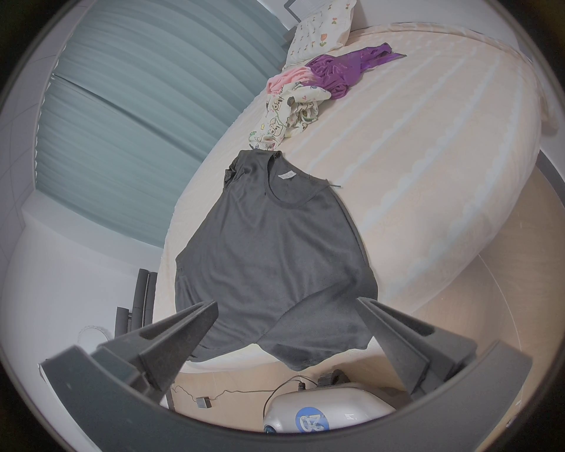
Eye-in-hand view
Input: How much distance separates the camera from the spot at x=370, y=200, in centimetres? Answer in a sentence.
Output: From the look of it, the spot at x=370, y=200 is 17 cm from the camera.
Input: Distance of the spot at x=222, y=159 from the lens, in centimetres? Answer in a sentence.
Output: Along the camera's viewing axis, the spot at x=222, y=159 is 73 cm out.
Input: How much distance separates the camera from the spot at x=192, y=226, in centimetres? Answer in a sentence.
Output: In camera coordinates, the spot at x=192, y=226 has a depth of 62 cm.
Input: does the spot at x=368, y=168 sit closer to the lens than the spot at x=208, y=322 does
Write 1 for yes and 0 for no.
Output: 0
Input: Work out how far the spot at x=415, y=235 is from the camera's viewpoint. In centimetres, please. Answer in a sentence.
Output: The photo places the spot at x=415, y=235 at a depth of 13 cm.
Input: please estimate depth for the spot at x=382, y=121
In centimetres, please. Answer in a sentence.
Output: The depth of the spot at x=382, y=121 is 19 cm.
